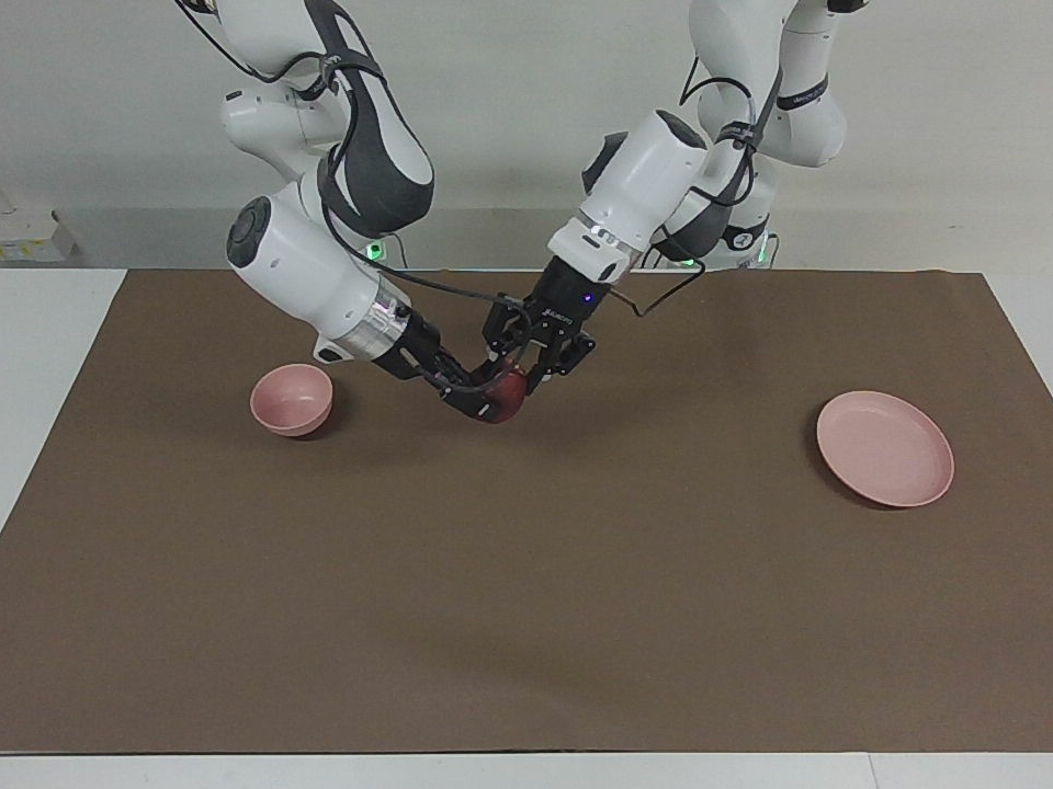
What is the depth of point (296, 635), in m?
0.852
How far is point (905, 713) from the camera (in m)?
0.806
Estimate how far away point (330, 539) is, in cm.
92.7
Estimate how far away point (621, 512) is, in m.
0.961
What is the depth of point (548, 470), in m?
0.997
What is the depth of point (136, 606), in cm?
87.0
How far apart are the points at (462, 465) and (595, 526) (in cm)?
21.4
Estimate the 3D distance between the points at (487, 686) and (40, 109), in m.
1.743
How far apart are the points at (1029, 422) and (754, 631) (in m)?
0.600
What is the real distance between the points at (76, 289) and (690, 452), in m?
1.100
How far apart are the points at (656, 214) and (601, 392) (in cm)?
42.4
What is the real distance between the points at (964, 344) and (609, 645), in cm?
82.0
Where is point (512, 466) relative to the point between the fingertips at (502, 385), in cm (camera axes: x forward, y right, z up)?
17.8, 1.1, -11.8
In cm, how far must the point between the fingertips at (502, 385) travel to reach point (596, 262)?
21.5
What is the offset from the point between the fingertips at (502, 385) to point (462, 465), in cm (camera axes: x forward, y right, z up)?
17.7, -6.4, -11.6
